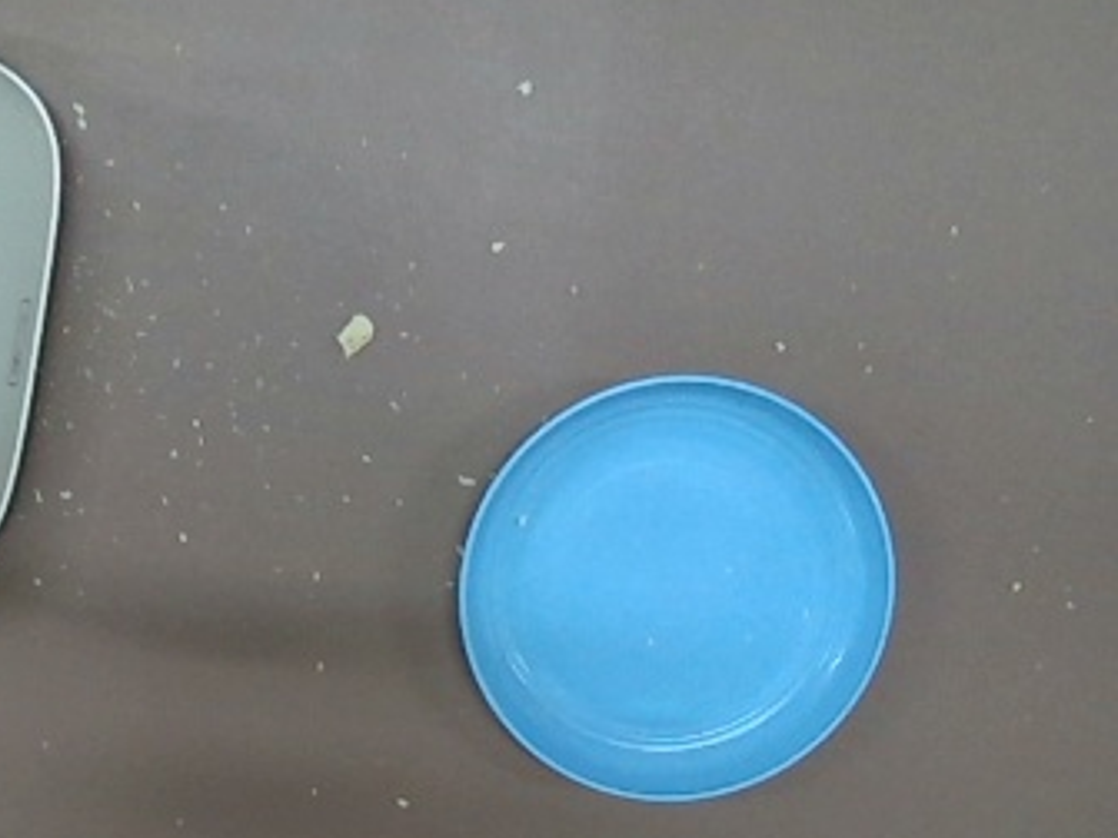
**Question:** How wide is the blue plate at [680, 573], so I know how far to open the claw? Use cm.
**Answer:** That'd be about 20.0 cm.

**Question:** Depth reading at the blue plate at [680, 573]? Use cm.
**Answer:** About 60.6 cm.

